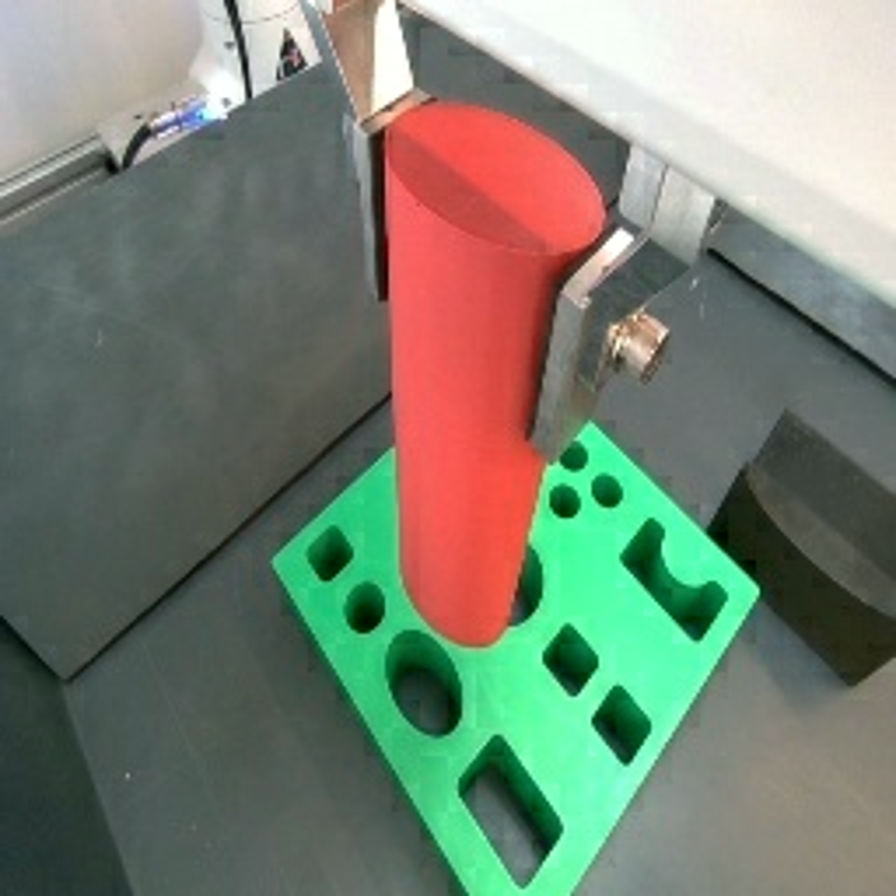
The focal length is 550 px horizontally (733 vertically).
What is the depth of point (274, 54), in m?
0.669
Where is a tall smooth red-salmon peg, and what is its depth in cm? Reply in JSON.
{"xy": [474, 386], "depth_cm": 14.2}
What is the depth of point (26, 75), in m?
0.658
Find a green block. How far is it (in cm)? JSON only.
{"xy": [530, 719], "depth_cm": 32.3}
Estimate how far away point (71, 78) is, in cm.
68.9
